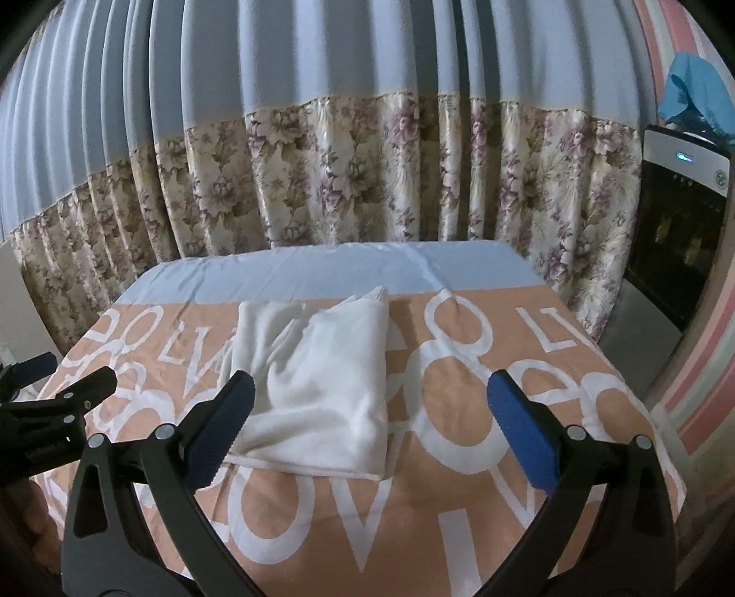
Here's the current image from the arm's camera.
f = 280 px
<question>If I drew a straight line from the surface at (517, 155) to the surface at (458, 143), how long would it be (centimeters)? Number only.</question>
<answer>17.9</answer>
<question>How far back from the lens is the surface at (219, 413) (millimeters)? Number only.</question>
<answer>79</answer>
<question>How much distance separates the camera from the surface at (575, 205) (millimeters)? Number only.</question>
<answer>619</answer>
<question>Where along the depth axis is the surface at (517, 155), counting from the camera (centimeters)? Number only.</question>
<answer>66.1</answer>
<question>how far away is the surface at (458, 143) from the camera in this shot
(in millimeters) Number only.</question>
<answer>686</answer>
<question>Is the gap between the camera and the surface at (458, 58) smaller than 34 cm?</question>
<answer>nope</answer>
